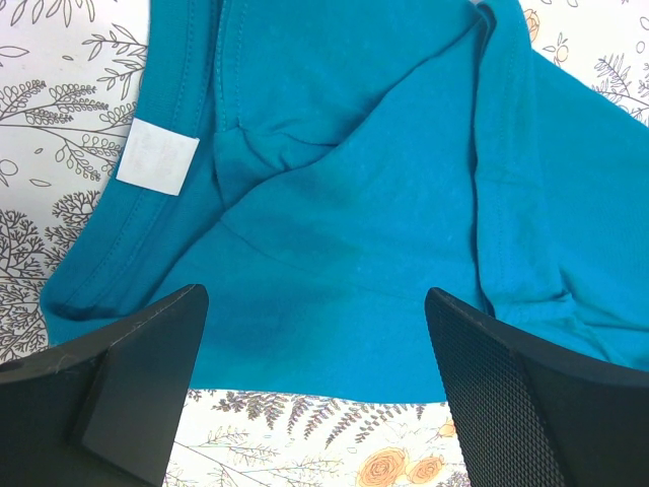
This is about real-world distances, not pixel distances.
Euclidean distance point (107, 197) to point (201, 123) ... 4.6 centimetres.
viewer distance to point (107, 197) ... 15.4 centimetres.
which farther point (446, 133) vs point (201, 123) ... Point (446, 133).
